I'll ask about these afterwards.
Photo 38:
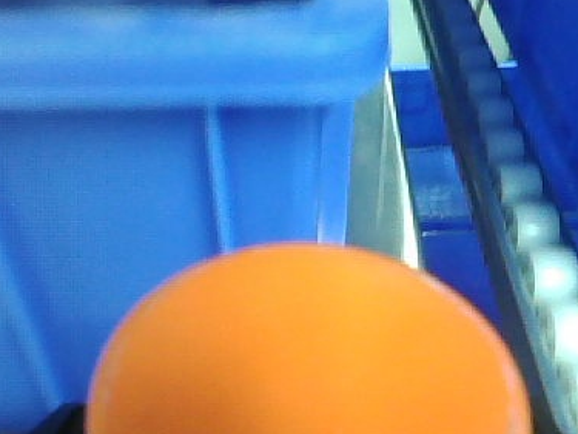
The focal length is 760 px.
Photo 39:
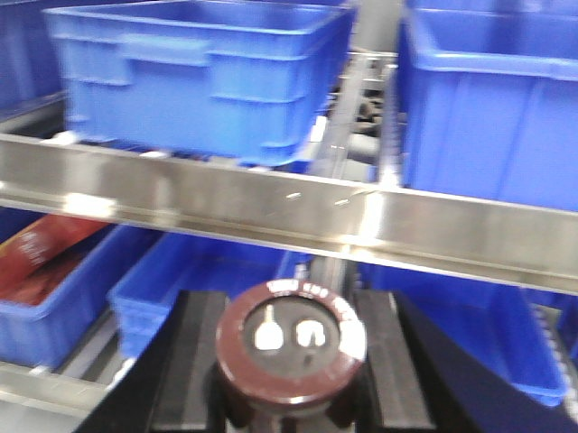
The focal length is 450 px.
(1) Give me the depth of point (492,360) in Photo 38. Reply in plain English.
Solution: Point (492,360) in Photo 38 lies at roughly 3.2 inches from the camera.
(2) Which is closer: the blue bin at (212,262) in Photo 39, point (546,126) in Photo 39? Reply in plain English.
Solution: Of the blue bin at (212,262) in Photo 39 and point (546,126) in Photo 39, nearest the camera position is point (546,126) in Photo 39.
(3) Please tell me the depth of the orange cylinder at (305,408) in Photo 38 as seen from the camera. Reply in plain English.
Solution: Looking through the camera, the orange cylinder at (305,408) in Photo 38 is about 3.0 inches away.
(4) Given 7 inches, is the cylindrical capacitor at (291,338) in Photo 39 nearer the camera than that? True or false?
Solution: true
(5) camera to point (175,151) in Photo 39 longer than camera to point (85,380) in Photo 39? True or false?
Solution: false
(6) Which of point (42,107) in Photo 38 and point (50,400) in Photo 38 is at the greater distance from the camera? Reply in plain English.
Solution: Ranking point (42,107) in Photo 38 and point (50,400) in Photo 38 by depth, the farther comes out as point (50,400) in Photo 38.
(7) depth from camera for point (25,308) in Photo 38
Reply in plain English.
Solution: Along the camera's viewing axis, point (25,308) in Photo 38 is 9.0 inches out.
